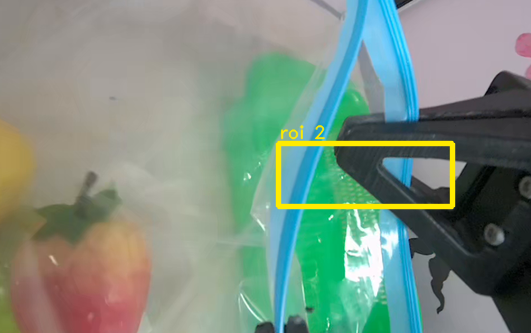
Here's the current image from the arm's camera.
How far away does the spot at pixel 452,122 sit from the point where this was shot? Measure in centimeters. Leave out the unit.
13.2
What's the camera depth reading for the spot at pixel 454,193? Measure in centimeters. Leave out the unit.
16.1
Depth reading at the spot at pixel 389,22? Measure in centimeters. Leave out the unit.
11.9
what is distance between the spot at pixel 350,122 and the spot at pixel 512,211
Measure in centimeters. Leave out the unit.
6.3
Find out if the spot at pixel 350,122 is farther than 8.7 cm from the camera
Yep
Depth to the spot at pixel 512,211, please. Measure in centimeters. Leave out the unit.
13.0
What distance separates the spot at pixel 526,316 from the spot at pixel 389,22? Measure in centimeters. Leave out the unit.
10.7
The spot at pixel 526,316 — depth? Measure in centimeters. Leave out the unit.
13.4
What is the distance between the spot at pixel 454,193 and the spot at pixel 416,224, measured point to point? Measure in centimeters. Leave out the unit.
3.0
